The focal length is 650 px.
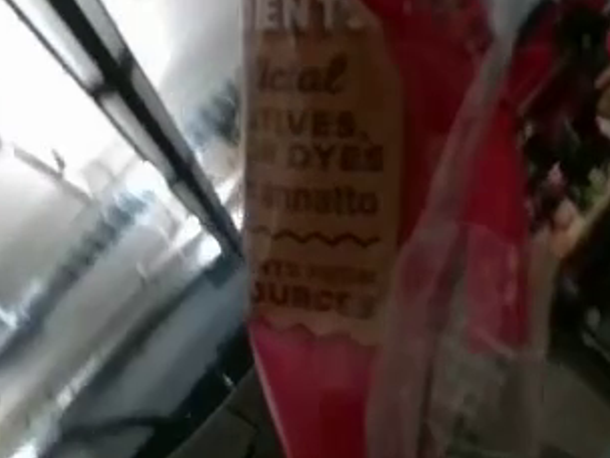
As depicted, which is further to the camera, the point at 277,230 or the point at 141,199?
the point at 141,199

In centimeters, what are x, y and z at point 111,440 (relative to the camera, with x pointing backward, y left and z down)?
(-452.6, 138.6, 151.1)

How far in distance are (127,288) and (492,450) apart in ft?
15.687

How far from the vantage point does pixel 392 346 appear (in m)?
0.064

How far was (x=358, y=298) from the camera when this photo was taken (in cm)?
6.5

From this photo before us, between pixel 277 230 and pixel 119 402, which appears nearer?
pixel 277 230

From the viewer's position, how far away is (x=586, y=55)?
448.4 centimetres

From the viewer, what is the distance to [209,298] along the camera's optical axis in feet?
15.622

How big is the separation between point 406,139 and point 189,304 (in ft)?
15.777

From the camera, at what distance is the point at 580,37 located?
4.606 m

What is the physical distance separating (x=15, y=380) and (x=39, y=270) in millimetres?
885

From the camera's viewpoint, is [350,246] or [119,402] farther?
[119,402]

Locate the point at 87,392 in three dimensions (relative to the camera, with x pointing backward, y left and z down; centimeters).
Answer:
(-461.3, 159.0, 119.1)

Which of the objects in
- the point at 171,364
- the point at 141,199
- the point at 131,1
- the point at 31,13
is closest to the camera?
the point at 31,13

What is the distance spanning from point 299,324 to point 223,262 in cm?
482.5

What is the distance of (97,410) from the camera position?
4.577 m

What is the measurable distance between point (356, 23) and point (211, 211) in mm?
4036

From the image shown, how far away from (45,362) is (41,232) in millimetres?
1000

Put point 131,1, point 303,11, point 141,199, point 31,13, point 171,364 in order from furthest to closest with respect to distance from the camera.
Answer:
point 171,364 > point 141,199 > point 131,1 > point 31,13 > point 303,11

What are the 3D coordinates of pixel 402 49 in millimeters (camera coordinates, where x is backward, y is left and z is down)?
(-63, -9, -17)

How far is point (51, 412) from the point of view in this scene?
4.568 metres

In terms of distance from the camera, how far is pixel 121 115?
241.6 centimetres

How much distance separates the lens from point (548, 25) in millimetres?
4665
